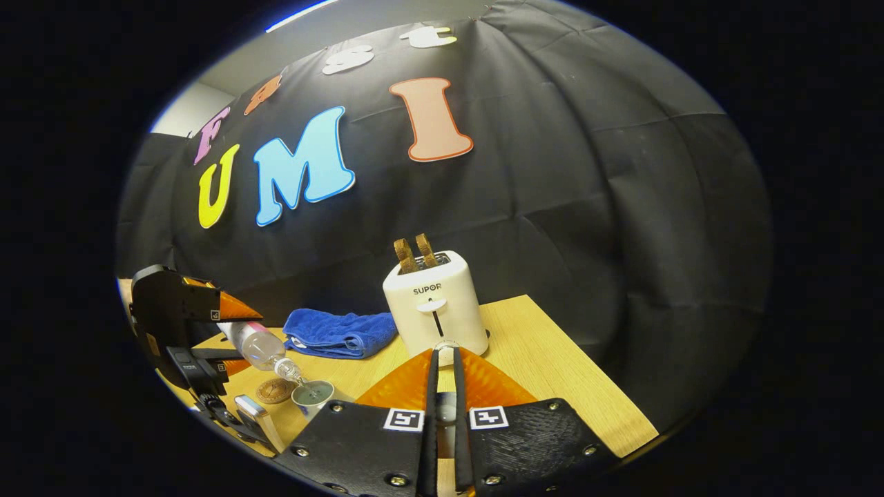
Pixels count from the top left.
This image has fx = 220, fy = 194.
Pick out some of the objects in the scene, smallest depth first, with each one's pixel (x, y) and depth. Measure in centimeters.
1. white toaster: [437, 306]; 26.0 cm
2. blue letter M: [318, 151]; 44.5 cm
3. blue towel: [311, 332]; 44.7 cm
4. orange letter I: [437, 137]; 46.7 cm

